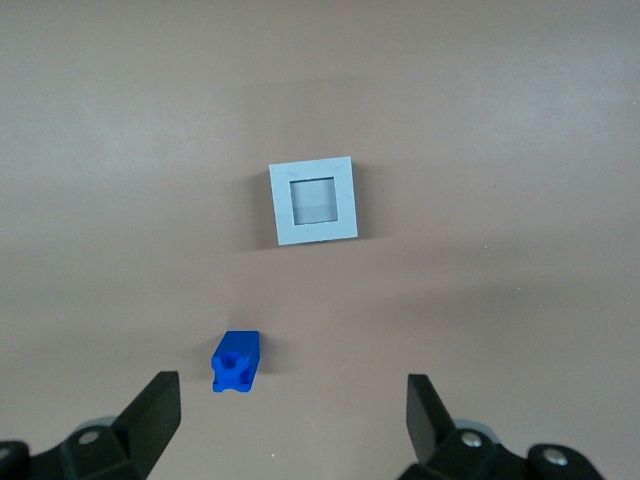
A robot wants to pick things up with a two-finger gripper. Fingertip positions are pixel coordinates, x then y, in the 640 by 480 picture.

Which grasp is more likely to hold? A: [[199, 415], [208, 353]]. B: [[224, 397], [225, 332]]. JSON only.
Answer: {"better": "B", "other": "finger_hits_object"}

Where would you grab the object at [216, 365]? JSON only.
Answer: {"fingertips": [[208, 366], [260, 365]]}

